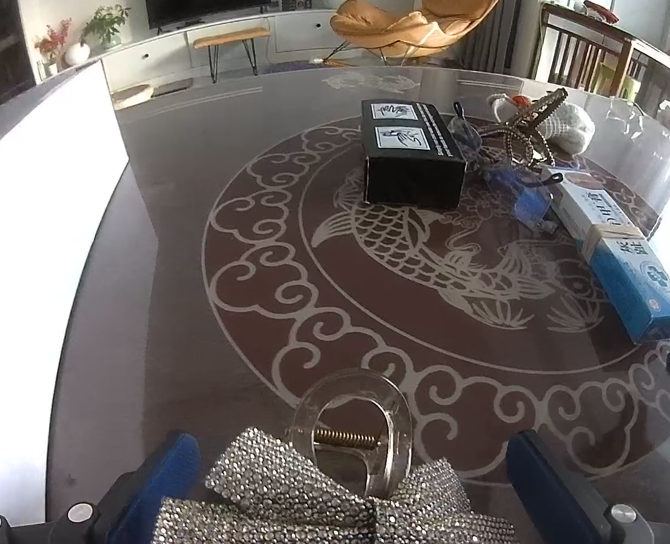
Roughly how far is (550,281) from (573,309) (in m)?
0.021

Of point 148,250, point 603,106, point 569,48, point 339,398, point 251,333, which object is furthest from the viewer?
point 569,48

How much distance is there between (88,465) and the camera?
0.112 meters

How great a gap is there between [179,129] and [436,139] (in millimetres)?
247

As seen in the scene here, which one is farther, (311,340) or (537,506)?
(311,340)

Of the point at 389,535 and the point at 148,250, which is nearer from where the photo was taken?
the point at 389,535

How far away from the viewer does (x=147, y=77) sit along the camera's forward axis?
2.165 m

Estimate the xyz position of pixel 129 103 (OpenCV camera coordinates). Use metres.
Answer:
(-1.297, -1.119, 1.957)

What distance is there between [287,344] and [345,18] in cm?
213.6

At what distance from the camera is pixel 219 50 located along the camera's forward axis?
7.024ft

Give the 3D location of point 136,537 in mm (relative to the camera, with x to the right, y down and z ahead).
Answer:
(-47, 58, 60)

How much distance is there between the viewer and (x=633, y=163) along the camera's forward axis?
0.324 meters

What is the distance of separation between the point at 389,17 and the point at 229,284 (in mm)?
2211

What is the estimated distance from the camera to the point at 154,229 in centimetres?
21.4

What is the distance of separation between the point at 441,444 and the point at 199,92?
46.7 centimetres

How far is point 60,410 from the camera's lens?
5.05 inches

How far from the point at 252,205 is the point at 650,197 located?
0.363 m

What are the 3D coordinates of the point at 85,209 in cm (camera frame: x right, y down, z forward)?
(-16.0, -4.6, 20.0)

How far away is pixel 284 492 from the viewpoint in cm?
8.7

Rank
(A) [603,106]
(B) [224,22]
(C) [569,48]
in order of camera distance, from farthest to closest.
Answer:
(B) [224,22]
(C) [569,48]
(A) [603,106]

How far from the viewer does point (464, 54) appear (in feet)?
7.599

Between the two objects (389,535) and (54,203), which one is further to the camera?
(54,203)

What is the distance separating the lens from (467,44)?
7.354 feet
